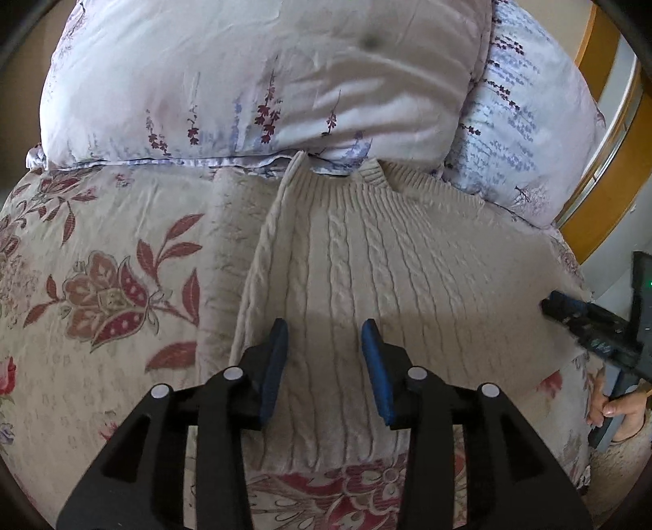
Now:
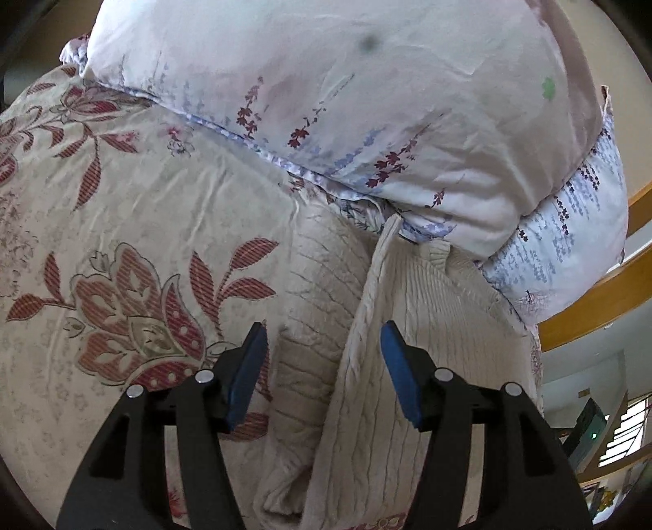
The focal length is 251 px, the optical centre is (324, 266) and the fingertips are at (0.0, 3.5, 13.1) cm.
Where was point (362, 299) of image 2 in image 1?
[265, 220]
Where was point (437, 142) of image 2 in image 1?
[291, 78]
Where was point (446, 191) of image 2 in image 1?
[337, 114]
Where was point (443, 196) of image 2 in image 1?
[336, 118]
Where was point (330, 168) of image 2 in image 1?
[230, 145]
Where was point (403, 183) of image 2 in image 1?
[291, 126]
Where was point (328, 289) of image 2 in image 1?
[233, 223]
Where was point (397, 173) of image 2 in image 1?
[277, 120]
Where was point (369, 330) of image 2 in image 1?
[273, 242]
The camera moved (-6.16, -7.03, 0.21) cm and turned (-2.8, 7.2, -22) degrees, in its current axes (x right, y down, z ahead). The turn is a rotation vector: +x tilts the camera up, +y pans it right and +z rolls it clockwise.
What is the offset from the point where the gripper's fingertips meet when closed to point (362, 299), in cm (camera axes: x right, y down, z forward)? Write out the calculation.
Match in image 1: (265, 220)
Lens distortion: small
With the camera's turn undone = (265, 220) rotated by (2.8, -7.2, 22) degrees = (256, 180)
Disparity in y = 180 − 299 = -119 px
Pixels from centre = 180 − 266 = -86 px
Depth = (focal length × move down − pixels from centre × move ahead) ÷ disparity = (251 × (-7.03) − (-86) × 0.21) ÷ (-119) = (-1764.53 − (-18.06)) ÷ (-119) = -1746.47 ÷ (-119) = 14.7 cm
Right of the camera = (x − centre x) × depth ÷ focal length = (362 − 324) × 14.7 ÷ 251 = 2.2 cm
Down from the camera = (y − centre y) × depth ÷ focal length = (299 − 266) × 14.7 ÷ 251 = 1.9 cm
From the fingertips = (right, down, depth) − fingertips = (2.2, 1.9, 14.7) − (0.0, 3.5, 13.1) = (2.2, -1.6, 1.6) cm
If I closed now, would that point be between the fingertips? no
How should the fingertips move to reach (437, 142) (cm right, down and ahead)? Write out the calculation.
Match in image 1: (291, 78)
Lens distortion: too large to triangulate
Depth ≈ 13.9 cm
Right of the camera ≈ 7.5 cm
Down from the camera ≈ -8.2 cm
From the fingertips = (right, down, depth) − fingertips = (7.5, -8.2, 13.9) − (0.0, 3.5, 13.1) = (7.5, -11.7, 0.8) cm
If I closed now, would that point be between the fingertips? no
